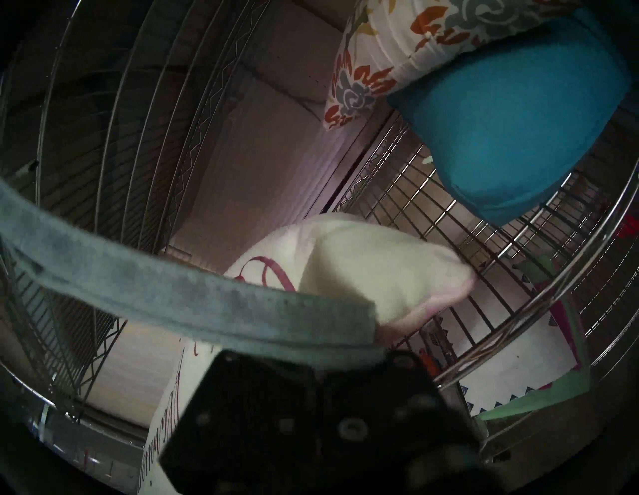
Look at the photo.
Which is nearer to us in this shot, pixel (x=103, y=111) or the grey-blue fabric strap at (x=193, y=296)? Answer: The grey-blue fabric strap at (x=193, y=296).
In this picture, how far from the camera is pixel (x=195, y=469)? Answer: ~3.8 centimetres.
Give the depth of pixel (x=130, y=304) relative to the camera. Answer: ~6.8 centimetres.
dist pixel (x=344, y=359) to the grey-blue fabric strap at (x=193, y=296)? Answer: ~5.2 centimetres.
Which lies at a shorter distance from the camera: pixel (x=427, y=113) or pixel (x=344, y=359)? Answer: Pixel (x=344, y=359).
